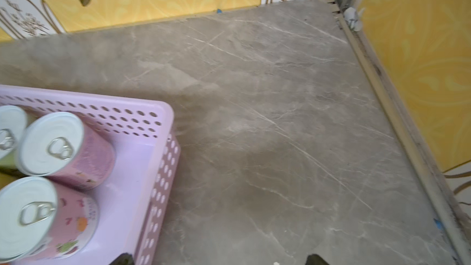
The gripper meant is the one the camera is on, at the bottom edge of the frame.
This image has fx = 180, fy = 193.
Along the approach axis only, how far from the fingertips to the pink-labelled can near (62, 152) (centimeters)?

about 12.4cm

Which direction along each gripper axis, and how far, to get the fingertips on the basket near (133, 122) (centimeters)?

10.4cm to the left, then 2.4cm up, then 16.2cm forward

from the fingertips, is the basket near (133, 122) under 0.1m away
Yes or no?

no

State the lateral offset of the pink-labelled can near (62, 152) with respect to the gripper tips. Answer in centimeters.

17.3cm to the left

